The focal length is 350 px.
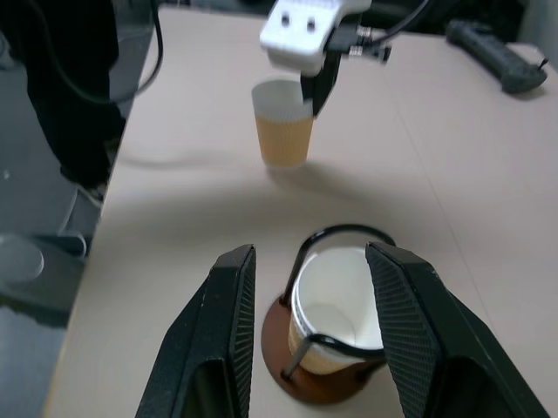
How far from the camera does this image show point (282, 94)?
35.9 cm

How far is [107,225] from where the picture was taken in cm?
35.2

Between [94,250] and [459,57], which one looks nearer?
[94,250]

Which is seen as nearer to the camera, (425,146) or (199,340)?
(199,340)

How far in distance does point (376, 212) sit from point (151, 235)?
0.248 m

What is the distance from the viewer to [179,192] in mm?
386

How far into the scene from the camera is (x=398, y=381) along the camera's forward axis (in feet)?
0.260

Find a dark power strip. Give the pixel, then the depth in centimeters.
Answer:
(494,54), 61.5 centimeters

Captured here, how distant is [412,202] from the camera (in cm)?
41.2

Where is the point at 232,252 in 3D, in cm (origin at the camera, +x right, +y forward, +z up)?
(-1.1, 9.2, -1.2)

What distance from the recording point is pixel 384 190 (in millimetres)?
419

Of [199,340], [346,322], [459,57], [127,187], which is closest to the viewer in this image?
[199,340]

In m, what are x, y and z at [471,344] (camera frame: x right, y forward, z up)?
(0.035, 0.061, -0.024)

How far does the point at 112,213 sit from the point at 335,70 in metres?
0.263

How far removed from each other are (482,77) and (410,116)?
0.739ft

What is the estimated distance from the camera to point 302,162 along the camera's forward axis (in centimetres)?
42.0

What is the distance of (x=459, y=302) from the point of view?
0.069 m

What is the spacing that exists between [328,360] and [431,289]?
16.8 centimetres
